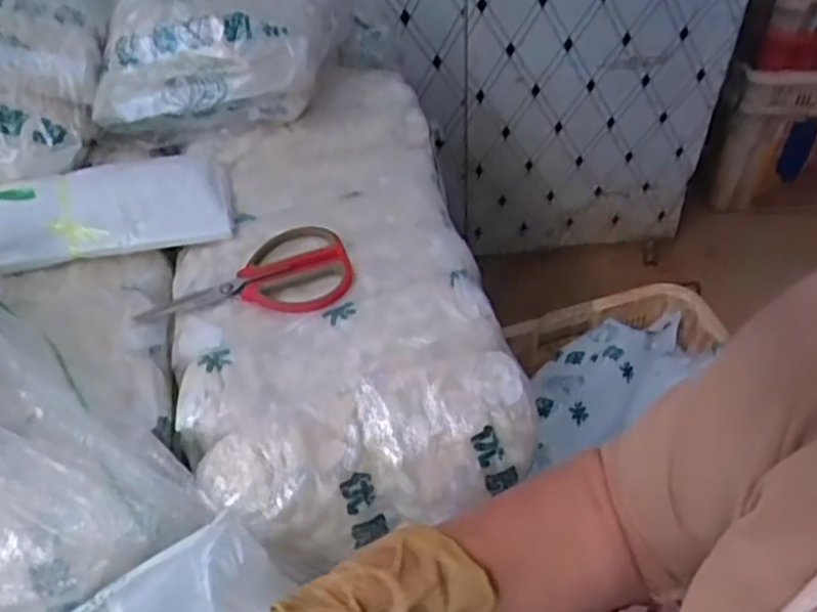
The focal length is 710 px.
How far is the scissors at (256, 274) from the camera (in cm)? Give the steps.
Edges: (136, 315), (334, 303)
Real size across the line of sight: about 17.4 cm
Size in pixels = sqrt((334 - 136)^2 + (315 - 303)^2) = 198 px
Depth = focal length * real size / size in pixels = 710 * 17.4 / 198 = 62.4 cm
